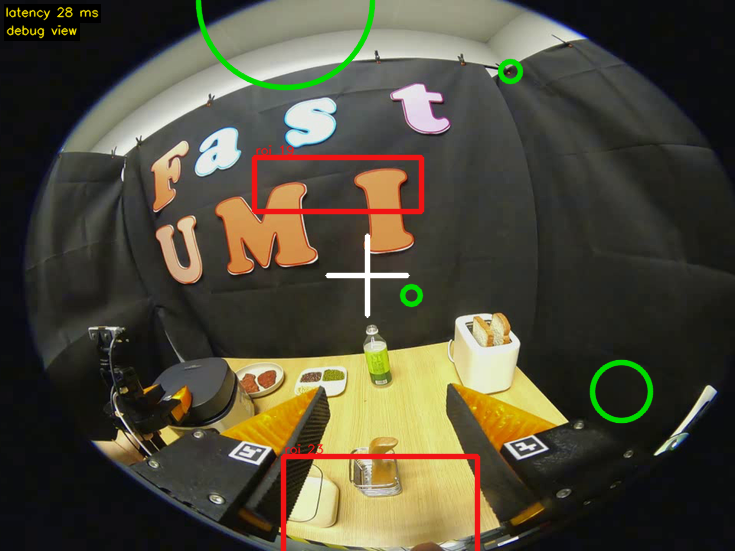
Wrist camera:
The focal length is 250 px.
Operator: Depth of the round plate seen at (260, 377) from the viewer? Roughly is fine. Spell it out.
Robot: Six hundred eighty-eight millimetres
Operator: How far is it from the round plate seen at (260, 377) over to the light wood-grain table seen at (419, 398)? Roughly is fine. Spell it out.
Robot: Five hundred eighteen millimetres
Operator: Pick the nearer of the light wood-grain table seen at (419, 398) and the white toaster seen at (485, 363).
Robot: The white toaster
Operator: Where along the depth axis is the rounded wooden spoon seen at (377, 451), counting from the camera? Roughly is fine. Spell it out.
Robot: Two hundred thirty-four millimetres
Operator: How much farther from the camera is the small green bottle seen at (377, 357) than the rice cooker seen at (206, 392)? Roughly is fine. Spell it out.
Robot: Two hundred thirty-three millimetres
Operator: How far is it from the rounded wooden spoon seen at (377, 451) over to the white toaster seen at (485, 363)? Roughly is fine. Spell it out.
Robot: Three hundred eleven millimetres
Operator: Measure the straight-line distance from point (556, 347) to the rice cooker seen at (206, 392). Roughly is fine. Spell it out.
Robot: One thousand thirty-seven millimetres
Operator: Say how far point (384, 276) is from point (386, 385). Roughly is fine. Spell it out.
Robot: Three hundred eighty-eight millimetres
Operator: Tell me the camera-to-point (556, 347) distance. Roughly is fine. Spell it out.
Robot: Six hundred forty-one millimetres
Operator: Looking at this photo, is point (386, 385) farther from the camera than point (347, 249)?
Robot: No
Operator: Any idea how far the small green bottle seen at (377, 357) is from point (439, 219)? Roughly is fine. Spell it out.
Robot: Five hundred twelve millimetres
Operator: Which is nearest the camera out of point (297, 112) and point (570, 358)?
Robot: Point (570, 358)
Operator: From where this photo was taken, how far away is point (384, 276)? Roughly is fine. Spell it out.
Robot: Seven hundred ninety-four millimetres
